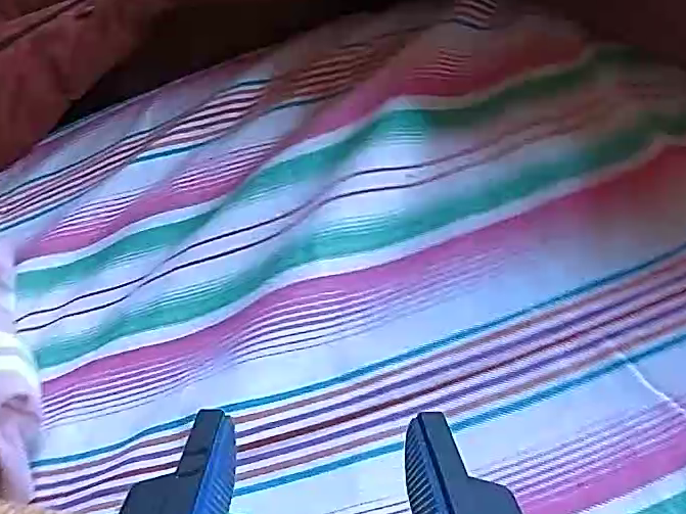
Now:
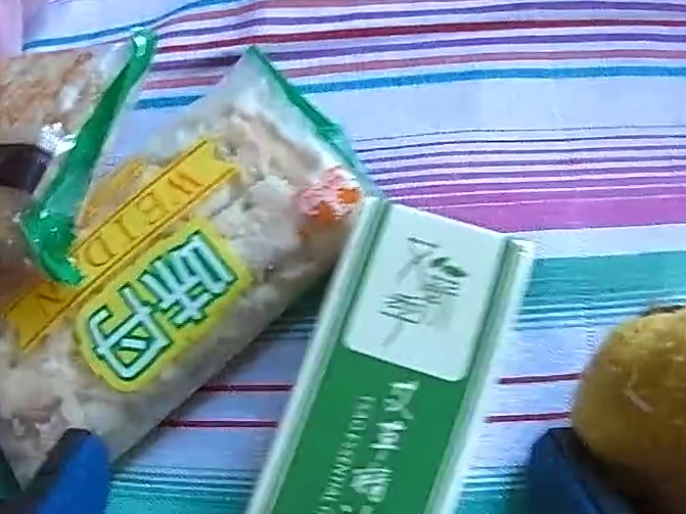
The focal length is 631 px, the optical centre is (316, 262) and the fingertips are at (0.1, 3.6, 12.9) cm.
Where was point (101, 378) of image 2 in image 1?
out of view
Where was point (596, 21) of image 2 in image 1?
[444, 384]
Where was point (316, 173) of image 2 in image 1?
out of view
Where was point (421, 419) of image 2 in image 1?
out of view
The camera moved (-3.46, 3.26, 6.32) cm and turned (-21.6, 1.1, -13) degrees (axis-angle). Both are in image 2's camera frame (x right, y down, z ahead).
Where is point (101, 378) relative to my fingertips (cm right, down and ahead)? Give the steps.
Same point in image 1: out of view, so can't triangulate
Depth by eye ≈ 11.6 cm
Right of the camera ≈ -4.2 cm
Down from the camera ≈ 2.3 cm
From the fingertips = (right, down, depth) − fingertips = (-4.2, 2.3, 11.6) − (0.1, 3.6, 12.9) = (-4.3, -1.3, -1.3) cm
Between the fingers? maybe
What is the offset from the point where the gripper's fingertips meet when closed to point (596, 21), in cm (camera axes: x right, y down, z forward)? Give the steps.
Same point in image 1: (444, 384)
Lens distortion: too large to triangulate
Depth by eye ≈ 14.0 cm
Right of the camera ≈ 7.1 cm
Down from the camera ≈ -6.1 cm
From the fingertips = (right, down, depth) − fingertips = (7.1, -6.1, 14.0) − (0.1, 3.6, 12.9) = (7.0, -9.7, 1.1) cm
Between the fingers? no
